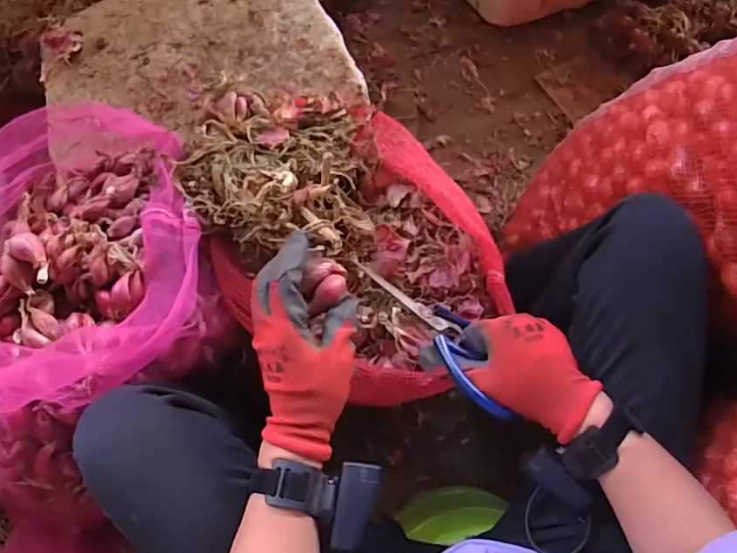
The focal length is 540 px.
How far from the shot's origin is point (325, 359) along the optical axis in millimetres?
398

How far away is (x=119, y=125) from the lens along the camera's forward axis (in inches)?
23.55

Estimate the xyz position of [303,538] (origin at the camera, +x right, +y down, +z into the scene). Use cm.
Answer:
(-4.4, 19.6, 36.5)

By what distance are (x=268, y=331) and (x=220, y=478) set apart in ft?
0.399

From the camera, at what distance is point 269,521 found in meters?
0.359

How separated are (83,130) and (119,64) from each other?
130mm

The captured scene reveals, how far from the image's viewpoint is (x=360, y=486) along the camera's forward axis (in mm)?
384

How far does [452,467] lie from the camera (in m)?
0.869

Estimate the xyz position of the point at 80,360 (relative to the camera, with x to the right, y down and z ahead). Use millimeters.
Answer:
(-275, 79, 456)

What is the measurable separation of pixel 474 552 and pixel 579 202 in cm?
49.6

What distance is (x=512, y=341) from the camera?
1.348 feet

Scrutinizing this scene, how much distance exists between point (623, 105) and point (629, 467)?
49.0 cm

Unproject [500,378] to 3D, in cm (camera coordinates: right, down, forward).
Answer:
(10.5, 7.7, 40.5)

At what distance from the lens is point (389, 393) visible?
540 mm

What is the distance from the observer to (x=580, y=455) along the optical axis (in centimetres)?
37.3

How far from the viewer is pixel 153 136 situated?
59.0cm

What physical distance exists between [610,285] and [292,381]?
11.75 inches
